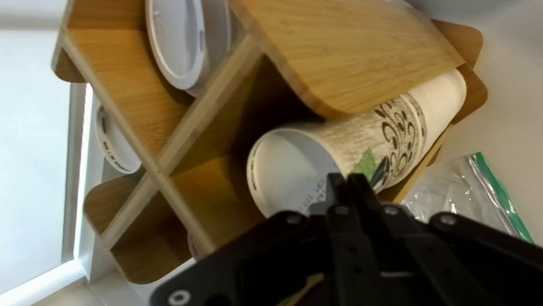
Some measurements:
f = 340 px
1. Distance, the top paper cup at <355, 145> to the surface at <317, 109> (centimeters)? Format: JSON
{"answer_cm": 6.6}
2. Farther one, the top paper cup at <355, 145> or the surface at <317, 109>? Format: JSON
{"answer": "top paper cup at <355, 145>"}
3. Estimate the true distance between the surface at <318, 66> and the surface at <8, 63>. Use centimeters. Format: JSON
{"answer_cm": 75.2}
4. distance camera the surface at <318, 66>
Use centimeters. Format: JSON
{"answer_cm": 14.7}
5. Say the depth of the surface at <178, 234>. Use centimeters. Format: JSON
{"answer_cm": 28.2}
